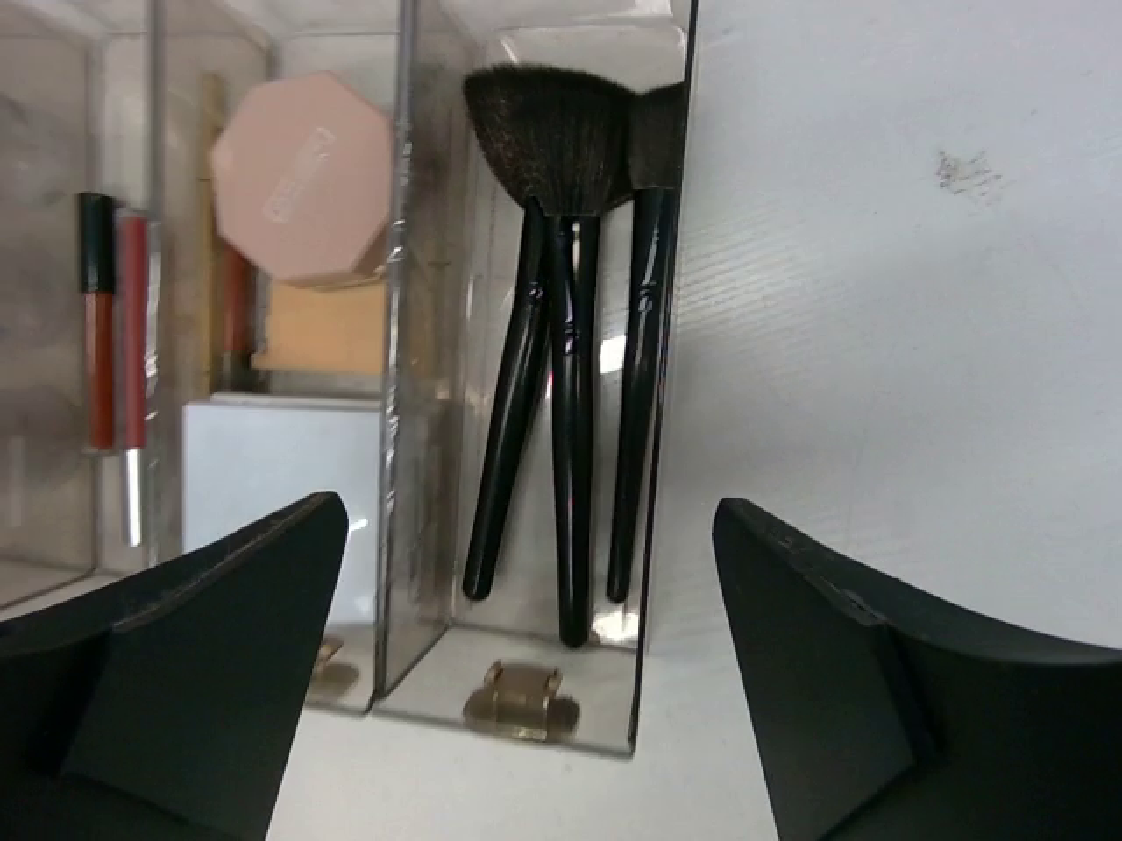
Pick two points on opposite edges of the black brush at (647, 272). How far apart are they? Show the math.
Actual size ≈ 17.7 cm
Opposite edges: (627, 597), (659, 88)
Apparent size = √((659 - 627)² + (597 - 88)²) = 510 px
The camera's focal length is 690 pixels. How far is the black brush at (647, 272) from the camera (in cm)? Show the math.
Depth = focal length · actual size / apparent size = 690 · 17.7 / 510 = 23.9 cm
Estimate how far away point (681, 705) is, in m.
0.253
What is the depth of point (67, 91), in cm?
26.2
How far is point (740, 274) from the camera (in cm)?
23.4
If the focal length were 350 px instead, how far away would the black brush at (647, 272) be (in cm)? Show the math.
Depth = focal length · actual size / apparent size = 350 · 17.7 / 510 = 12.1 cm
